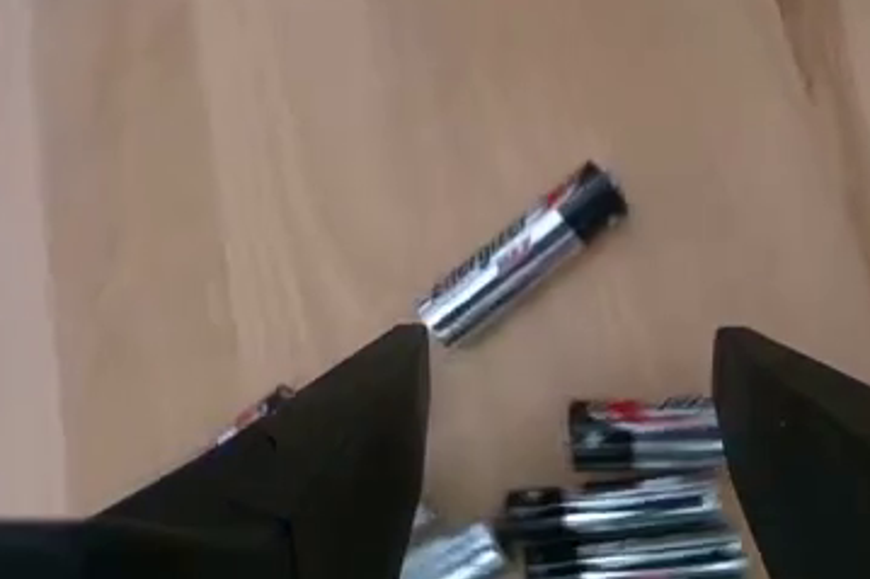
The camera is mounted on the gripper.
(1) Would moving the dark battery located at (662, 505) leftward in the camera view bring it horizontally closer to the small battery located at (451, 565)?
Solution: Yes.
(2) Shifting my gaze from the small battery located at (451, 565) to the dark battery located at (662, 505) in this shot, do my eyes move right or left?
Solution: Right.
